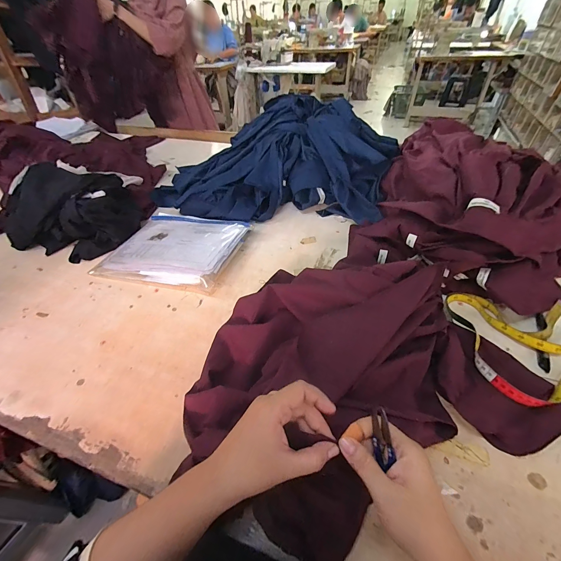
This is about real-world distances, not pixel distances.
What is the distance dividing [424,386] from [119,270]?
65.7cm

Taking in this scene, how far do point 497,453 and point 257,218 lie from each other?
662mm

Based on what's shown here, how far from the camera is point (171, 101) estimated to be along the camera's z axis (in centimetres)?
153.4

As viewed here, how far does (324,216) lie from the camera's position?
80.0cm

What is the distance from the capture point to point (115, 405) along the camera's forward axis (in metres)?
0.44

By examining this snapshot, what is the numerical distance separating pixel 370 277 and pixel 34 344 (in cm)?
61.7

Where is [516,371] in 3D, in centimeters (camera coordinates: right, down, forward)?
(33.9, 13.1, 40.5)

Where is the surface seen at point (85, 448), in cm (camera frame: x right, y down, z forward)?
(-27.1, 23.3, 39.2)

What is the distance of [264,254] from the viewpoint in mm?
684

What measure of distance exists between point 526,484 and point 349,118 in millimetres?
870

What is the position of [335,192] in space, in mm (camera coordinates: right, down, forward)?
(152, -245, 784)

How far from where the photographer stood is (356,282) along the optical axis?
0.43 metres

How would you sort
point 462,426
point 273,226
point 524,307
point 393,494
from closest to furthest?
point 393,494
point 462,426
point 524,307
point 273,226

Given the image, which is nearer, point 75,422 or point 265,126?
point 75,422

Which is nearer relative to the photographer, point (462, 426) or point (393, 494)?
point (393, 494)

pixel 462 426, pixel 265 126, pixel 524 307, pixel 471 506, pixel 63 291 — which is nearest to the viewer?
pixel 471 506

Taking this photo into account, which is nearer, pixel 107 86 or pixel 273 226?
pixel 273 226

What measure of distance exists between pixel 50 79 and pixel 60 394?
233.9 cm

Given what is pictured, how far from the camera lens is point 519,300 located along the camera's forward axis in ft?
1.59

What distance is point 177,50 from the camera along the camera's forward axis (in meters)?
1.32

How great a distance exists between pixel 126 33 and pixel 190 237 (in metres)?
1.17

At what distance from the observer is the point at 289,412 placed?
0.26m

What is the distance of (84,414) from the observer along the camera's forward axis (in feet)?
1.41
